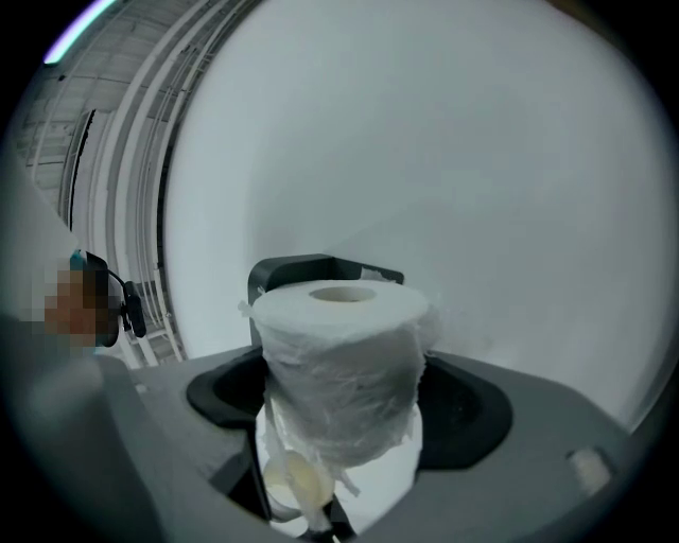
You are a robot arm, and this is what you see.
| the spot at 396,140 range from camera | 139 mm |
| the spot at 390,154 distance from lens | 144 mm |
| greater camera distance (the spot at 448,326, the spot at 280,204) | the spot at 280,204 |
